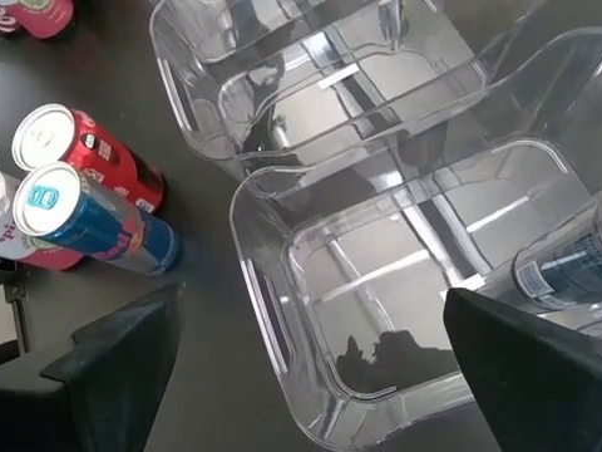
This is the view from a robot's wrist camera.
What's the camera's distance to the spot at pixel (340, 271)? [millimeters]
~337 millimeters

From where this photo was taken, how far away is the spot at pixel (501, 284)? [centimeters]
~31.0 centimeters

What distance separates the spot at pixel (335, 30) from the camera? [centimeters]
~40.8 centimeters

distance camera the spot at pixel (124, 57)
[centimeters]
~46.1 centimeters

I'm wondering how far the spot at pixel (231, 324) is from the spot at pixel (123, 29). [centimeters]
~37.6 centimeters

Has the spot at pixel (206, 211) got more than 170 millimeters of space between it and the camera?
Yes

